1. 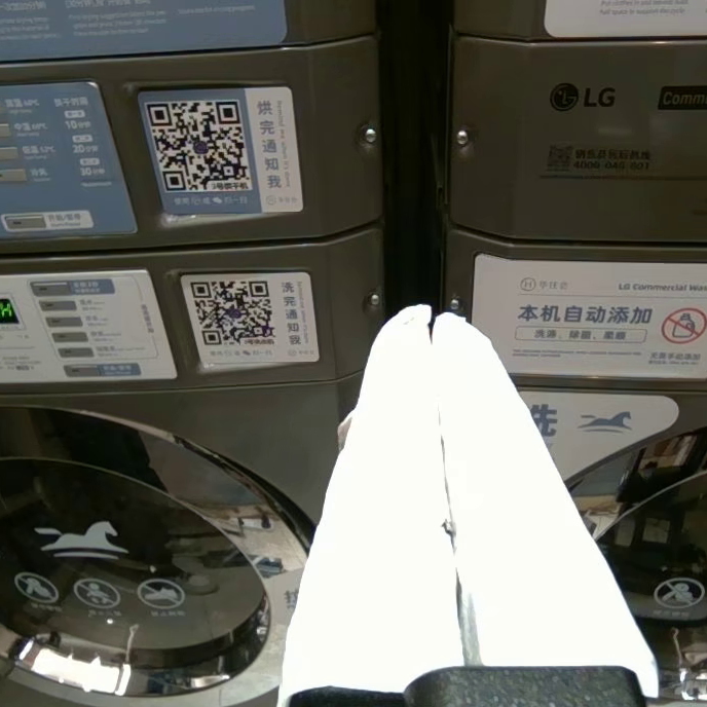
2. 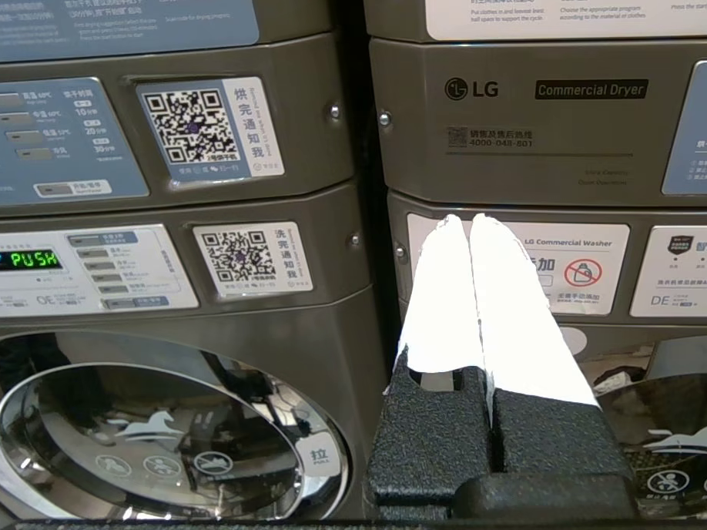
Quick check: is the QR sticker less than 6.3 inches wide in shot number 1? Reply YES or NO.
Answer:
YES
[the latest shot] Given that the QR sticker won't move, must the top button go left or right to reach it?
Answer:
right
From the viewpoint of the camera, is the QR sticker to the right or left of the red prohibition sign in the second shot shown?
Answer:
left
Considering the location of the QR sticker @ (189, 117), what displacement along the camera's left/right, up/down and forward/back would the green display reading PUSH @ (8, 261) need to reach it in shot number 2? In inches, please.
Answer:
8.6 inches right, 4.7 inches up and 3.2 inches back
